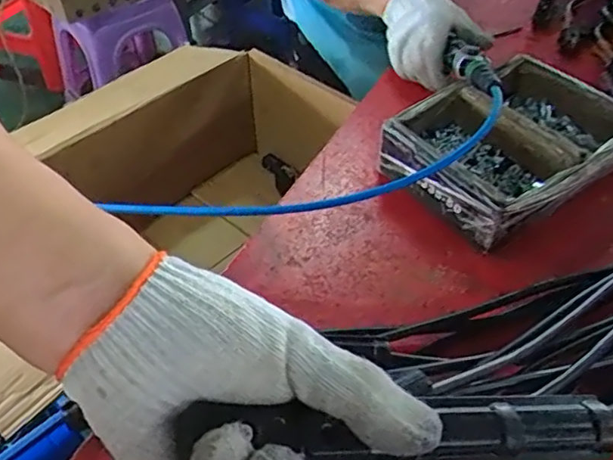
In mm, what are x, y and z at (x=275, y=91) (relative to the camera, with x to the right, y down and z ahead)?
(-55, -247, 1075)

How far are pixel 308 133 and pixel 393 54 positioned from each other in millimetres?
274

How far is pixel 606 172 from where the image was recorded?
70.2 cm

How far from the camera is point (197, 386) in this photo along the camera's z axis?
233 mm

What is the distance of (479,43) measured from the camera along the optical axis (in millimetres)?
747

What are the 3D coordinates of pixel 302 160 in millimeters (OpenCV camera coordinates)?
(-7, -127, 1113)

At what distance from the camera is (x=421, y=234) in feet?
2.11

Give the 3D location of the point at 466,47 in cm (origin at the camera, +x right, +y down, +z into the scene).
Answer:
(20.1, -22.9, 76.7)

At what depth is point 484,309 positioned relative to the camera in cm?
56.0

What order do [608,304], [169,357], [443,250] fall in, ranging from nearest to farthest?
[169,357], [608,304], [443,250]

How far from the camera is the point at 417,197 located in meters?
0.67

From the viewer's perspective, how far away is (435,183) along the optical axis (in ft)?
2.08

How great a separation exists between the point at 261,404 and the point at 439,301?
372mm

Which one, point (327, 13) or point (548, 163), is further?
point (327, 13)

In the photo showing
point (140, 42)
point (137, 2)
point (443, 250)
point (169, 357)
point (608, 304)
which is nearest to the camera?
point (169, 357)

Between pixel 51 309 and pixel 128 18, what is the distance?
1710 millimetres

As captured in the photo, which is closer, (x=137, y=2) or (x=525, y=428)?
(x=525, y=428)

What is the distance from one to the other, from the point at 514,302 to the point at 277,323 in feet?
1.25

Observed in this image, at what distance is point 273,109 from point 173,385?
2.991ft

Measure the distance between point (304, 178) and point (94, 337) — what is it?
1.630 feet

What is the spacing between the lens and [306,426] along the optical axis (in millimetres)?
243

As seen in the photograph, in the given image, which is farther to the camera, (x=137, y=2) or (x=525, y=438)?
(x=137, y=2)

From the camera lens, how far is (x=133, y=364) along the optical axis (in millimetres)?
233
